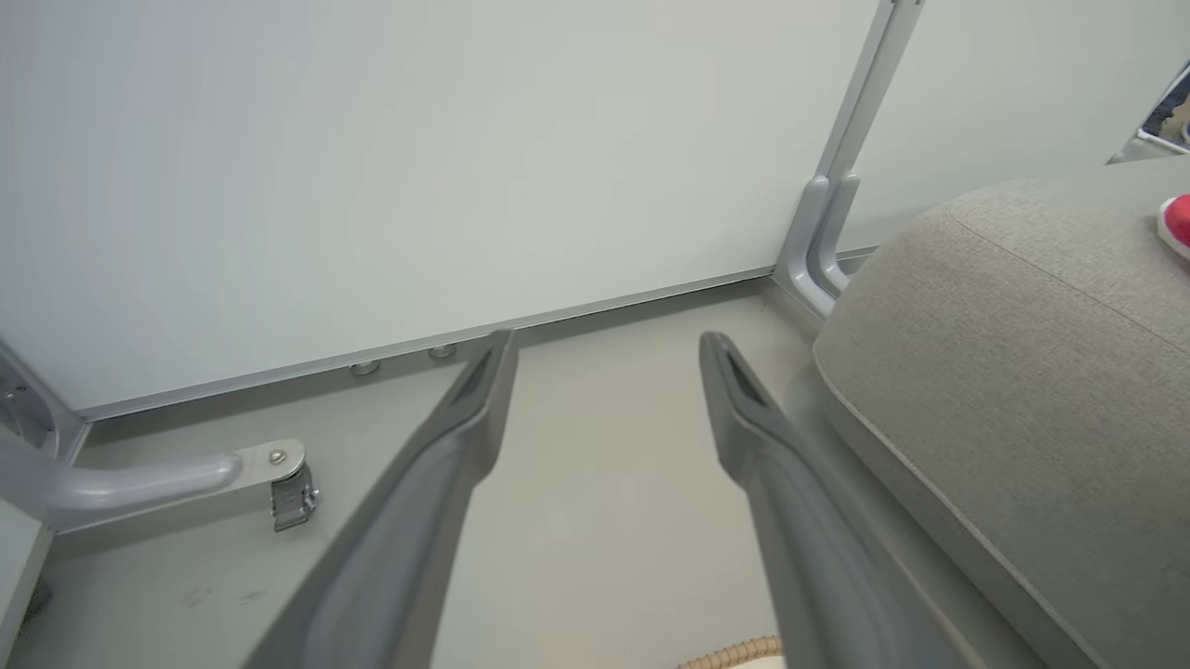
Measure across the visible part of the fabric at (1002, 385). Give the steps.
True size ≈ 40.0 cm
Endpoints: (1002, 185), (1002, 613)
Size in pixels = 613 - 185 = 428 px
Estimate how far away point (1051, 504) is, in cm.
32.8
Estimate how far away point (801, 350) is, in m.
0.712
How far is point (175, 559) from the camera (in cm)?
41.5
